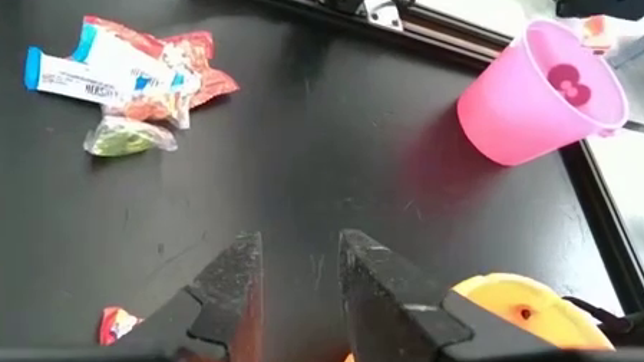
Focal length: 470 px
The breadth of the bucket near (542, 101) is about 12.1 cm.
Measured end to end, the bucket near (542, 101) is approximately 17.0 cm.
